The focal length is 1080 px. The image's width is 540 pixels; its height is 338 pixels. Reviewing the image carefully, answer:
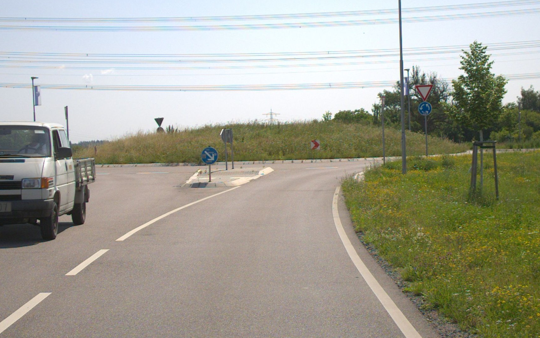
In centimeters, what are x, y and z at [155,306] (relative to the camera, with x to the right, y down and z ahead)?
(-107, 128, 1014)

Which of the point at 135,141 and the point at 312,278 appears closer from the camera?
the point at 312,278

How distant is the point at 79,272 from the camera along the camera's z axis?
42.4 ft

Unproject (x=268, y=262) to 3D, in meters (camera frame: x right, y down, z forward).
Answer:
(-0.02, 1.18, 13.89)

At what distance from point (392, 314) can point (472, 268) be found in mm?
2667

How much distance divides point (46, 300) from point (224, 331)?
2474mm

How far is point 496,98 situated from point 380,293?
2026cm

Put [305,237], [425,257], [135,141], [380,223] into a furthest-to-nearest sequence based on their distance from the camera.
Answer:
[135,141], [380,223], [305,237], [425,257]

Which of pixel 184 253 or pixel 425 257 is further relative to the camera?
pixel 184 253

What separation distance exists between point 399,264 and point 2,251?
583cm

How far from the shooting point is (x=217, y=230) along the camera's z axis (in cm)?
1850

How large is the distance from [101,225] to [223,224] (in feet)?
7.51

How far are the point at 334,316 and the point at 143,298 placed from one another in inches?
86.4

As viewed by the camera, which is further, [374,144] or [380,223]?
[374,144]

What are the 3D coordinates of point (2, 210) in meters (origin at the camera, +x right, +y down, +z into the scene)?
(-4.25, 0.66, 17.16)

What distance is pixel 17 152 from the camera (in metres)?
18.1

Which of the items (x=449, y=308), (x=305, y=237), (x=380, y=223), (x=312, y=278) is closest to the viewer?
(x=449, y=308)

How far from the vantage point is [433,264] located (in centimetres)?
1211

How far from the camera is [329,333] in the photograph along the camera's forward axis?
28.6ft

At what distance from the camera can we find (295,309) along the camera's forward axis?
988 centimetres

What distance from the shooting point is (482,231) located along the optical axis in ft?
53.7

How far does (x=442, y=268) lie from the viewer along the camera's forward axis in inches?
461

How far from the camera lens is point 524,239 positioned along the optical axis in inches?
571
